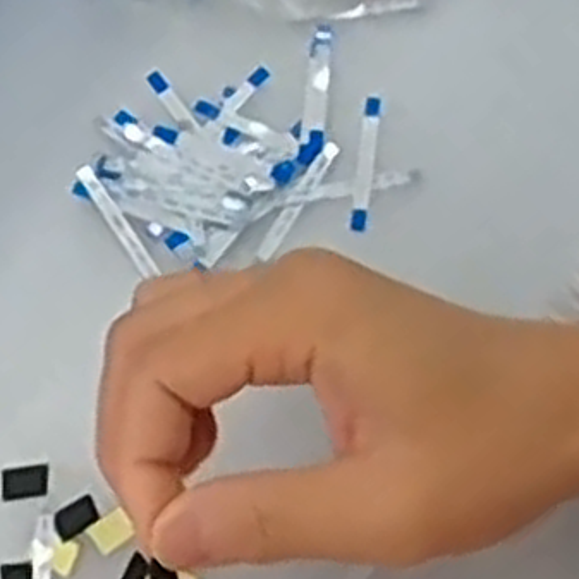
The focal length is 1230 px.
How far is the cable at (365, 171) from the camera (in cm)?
41.7
